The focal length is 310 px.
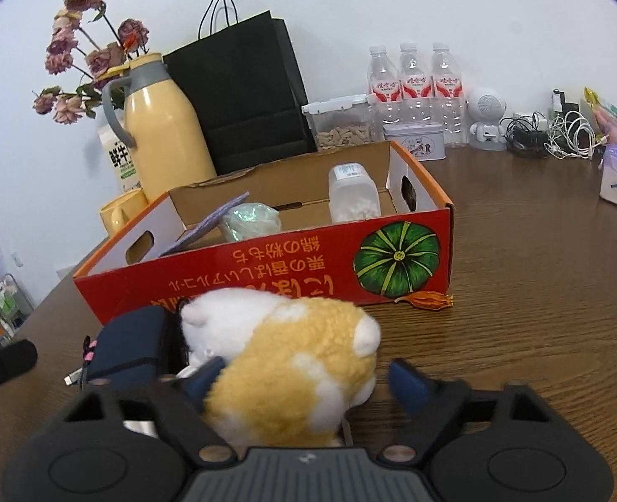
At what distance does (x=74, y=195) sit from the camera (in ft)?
2.803

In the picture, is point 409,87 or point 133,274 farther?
point 409,87

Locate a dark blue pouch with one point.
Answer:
(132, 342)

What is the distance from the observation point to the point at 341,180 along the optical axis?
0.909 ft

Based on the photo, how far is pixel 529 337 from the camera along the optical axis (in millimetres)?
163

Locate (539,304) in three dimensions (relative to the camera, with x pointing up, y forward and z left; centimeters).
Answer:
(-3.4, 18.4, -17.2)

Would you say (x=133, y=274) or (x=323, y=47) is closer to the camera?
(x=133, y=274)

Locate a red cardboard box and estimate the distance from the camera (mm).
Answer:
(266,274), 216 mm

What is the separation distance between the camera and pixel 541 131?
1.571 ft

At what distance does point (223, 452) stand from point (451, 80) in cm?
65.4

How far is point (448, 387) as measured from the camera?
0.266 ft

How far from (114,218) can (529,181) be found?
65.4 centimetres

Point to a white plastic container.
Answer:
(352,195)

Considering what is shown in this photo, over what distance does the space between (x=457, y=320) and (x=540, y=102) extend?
0.653m

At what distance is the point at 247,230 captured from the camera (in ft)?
0.941

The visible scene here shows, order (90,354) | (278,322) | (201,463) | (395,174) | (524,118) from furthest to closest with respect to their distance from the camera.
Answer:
(524,118) → (395,174) → (90,354) → (278,322) → (201,463)

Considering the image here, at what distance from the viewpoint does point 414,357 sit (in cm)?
17.7

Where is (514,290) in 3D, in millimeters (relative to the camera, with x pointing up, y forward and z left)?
(-26, 203, -159)

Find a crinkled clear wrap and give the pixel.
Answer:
(249,224)

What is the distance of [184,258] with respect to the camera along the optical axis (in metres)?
0.212

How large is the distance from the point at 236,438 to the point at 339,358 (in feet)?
0.161
